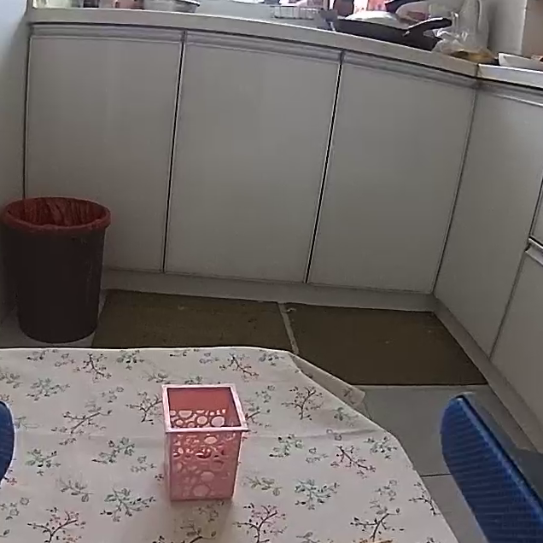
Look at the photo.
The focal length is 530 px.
if the fingers only open to 4.1 centimeters, is the pink perforated holder seen at (189, 437) too wide for them? -> Yes.
With the pink perforated holder seen at (189, 437) as the reference, is the floral cloth seen at (81, 522) down or up on screen? -> down
Horizontal position check: is the floral cloth seen at (81, 522) right or left of the pink perforated holder seen at (189, 437) in the image? -> left
